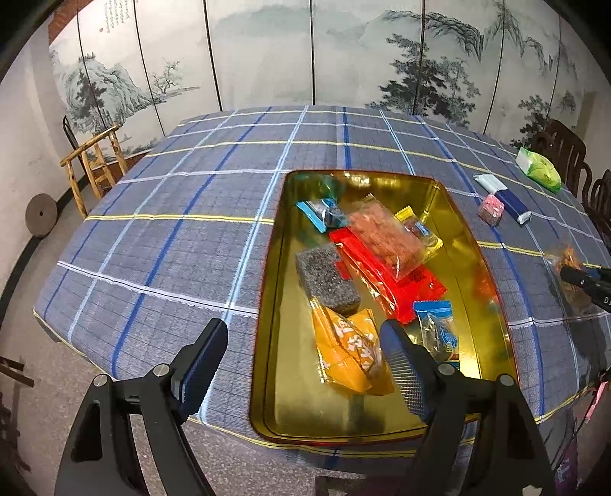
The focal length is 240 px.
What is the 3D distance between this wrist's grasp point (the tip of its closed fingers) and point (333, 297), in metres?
0.044

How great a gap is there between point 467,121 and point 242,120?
3.845 feet

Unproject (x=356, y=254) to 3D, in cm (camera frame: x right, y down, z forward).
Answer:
(4.8, -0.4, 20.9)

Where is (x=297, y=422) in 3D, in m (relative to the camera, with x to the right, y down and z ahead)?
(-0.005, 0.114, 0.136)

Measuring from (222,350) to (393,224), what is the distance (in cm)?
17.4

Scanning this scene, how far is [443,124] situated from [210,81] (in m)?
1.107

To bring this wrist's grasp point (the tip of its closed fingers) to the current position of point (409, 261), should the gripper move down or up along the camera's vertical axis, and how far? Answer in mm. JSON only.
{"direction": "up", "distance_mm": 33}

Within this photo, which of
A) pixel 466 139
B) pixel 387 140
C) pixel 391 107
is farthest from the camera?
pixel 391 107

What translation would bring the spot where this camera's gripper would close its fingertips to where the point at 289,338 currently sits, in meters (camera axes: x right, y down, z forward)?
(-0.011, 0.027, 0.047)

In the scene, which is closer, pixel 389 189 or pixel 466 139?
pixel 389 189

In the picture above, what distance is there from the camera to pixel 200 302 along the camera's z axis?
199mm

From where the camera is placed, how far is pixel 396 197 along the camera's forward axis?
25.2cm

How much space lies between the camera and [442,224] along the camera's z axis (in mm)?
226

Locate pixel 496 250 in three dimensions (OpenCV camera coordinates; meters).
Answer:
(0.243, -0.012, 0.224)

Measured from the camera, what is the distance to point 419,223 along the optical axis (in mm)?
217

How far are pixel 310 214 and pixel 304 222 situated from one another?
2.4cm

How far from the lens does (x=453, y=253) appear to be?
0.205 m

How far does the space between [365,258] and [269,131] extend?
37.8cm

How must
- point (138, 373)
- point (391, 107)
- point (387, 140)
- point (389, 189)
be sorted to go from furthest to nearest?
point (391, 107) > point (387, 140) > point (389, 189) > point (138, 373)

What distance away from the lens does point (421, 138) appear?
42.4 cm

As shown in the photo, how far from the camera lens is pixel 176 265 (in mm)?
227

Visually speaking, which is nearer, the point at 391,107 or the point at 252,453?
the point at 252,453

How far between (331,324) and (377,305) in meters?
0.067

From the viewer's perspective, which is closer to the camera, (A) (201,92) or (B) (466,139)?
(B) (466,139)

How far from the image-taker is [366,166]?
1.099 ft

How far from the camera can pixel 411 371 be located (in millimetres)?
74

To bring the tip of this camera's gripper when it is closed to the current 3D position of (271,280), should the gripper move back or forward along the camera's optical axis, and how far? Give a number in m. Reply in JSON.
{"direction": "forward", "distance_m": 0.045}
